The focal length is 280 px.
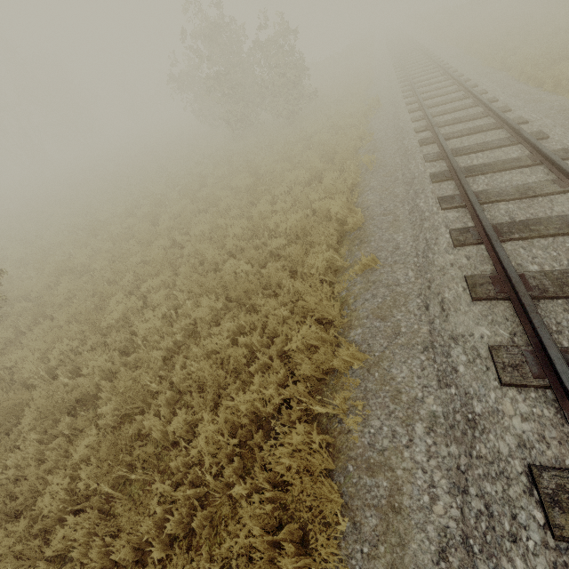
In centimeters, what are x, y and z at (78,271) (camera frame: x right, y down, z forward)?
(-701, -44, 970)

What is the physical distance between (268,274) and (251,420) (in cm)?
295

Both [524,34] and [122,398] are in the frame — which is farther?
[524,34]

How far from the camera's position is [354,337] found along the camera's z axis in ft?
14.0

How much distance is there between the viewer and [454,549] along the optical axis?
7.58 ft

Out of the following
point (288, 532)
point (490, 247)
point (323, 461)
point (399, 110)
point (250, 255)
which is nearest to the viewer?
point (288, 532)

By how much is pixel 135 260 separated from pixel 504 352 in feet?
30.6

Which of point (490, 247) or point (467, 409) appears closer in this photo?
point (467, 409)

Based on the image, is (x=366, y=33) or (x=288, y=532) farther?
(x=366, y=33)

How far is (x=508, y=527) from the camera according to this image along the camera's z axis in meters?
2.23

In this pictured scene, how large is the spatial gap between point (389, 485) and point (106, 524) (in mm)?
3542

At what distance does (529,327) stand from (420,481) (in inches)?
83.2

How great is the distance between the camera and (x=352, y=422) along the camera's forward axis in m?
3.28

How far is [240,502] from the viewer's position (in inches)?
137

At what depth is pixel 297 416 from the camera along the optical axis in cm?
368

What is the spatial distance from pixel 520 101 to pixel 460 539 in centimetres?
1164

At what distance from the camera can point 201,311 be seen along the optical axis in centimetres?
575

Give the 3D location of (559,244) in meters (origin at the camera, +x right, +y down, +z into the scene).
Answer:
(3.96, -0.58, 4.10)

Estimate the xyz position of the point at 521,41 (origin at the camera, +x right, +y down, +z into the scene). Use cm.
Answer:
(1150, -1180, 1380)

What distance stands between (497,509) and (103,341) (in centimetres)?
705

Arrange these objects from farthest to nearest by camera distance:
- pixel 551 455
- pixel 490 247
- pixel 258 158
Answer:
1. pixel 258 158
2. pixel 490 247
3. pixel 551 455

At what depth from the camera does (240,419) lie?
402 centimetres

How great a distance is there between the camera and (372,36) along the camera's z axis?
33656mm
